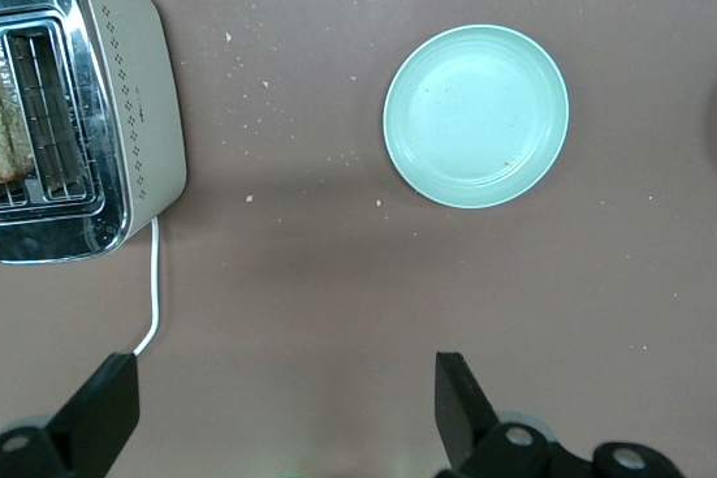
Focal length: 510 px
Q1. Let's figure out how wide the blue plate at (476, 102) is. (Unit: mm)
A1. About 197 millimeters

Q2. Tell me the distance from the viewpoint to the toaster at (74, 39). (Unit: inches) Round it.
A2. About 15 inches

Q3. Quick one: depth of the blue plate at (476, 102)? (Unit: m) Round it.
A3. About 0.55 meters

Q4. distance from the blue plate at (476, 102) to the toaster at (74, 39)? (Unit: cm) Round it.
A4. About 40 centimeters

